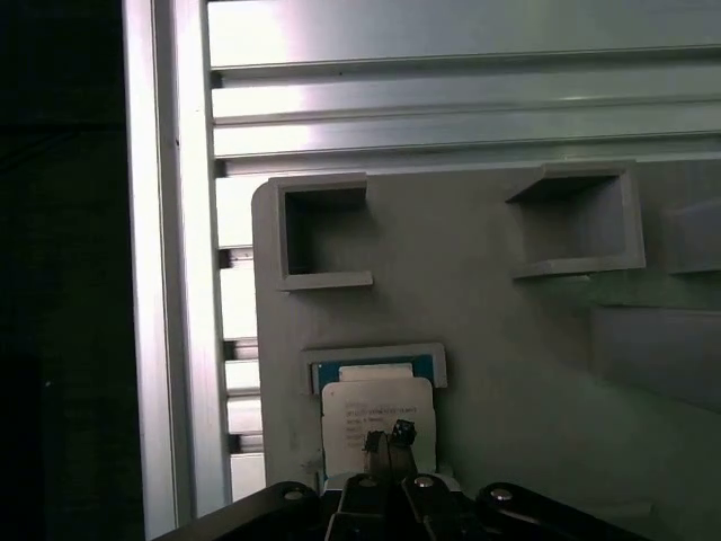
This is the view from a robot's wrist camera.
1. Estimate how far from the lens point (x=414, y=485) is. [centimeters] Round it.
11 cm from the camera.
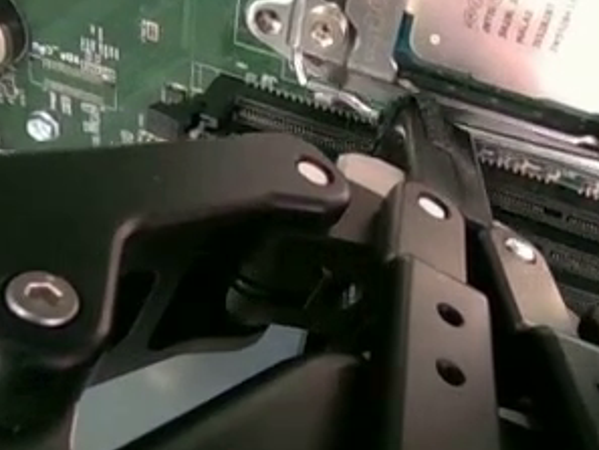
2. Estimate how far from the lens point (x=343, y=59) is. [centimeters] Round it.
15 cm from the camera.
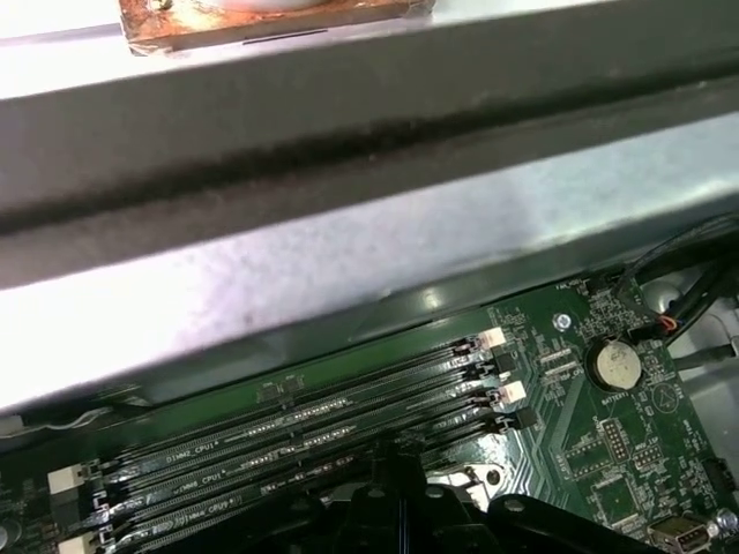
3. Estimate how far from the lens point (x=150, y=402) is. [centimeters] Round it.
16 cm from the camera.
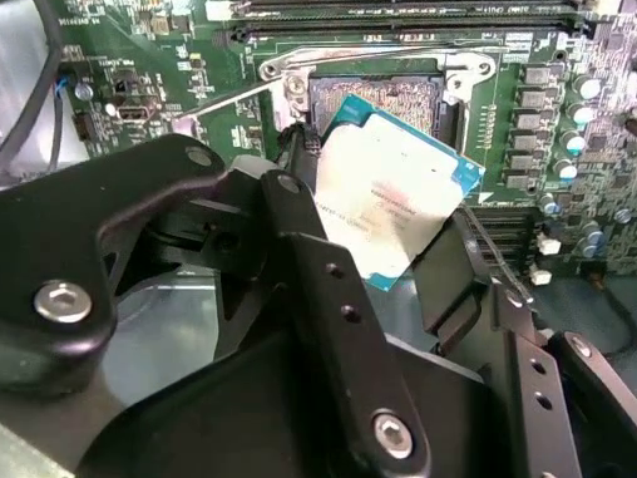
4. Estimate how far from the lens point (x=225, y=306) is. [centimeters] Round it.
11 cm from the camera.
